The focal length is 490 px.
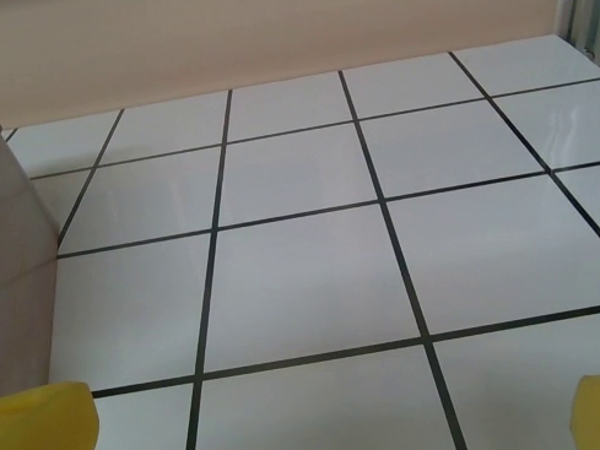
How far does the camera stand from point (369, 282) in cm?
23.6

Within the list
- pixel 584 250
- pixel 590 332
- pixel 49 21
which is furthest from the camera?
pixel 49 21

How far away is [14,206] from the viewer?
257mm

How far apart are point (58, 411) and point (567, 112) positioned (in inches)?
13.58

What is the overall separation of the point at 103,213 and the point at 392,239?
7.46 inches

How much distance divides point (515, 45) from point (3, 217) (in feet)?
1.34

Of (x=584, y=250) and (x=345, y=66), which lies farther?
(x=345, y=66)

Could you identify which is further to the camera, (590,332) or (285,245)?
(285,245)

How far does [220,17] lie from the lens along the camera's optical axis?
0.44m

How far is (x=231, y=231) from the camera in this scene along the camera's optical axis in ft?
0.94

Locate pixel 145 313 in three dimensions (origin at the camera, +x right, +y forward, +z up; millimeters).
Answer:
(-77, 246, -44)

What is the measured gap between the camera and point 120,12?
0.43 meters

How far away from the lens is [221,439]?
188 millimetres

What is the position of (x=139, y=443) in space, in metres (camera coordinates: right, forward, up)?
(-0.063, 0.193, -0.086)

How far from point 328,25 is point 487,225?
0.28 m

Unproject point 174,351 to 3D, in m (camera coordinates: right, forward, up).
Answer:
(-0.057, 0.225, -0.058)

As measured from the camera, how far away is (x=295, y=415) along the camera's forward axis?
0.623ft

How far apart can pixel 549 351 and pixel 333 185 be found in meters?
0.16

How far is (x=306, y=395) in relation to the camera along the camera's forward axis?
19.5 centimetres

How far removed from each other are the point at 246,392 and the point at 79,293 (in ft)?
0.40

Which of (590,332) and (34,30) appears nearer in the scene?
(590,332)

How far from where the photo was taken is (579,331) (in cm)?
19.4

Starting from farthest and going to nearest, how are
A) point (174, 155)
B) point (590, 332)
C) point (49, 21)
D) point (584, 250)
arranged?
1. point (49, 21)
2. point (174, 155)
3. point (584, 250)
4. point (590, 332)
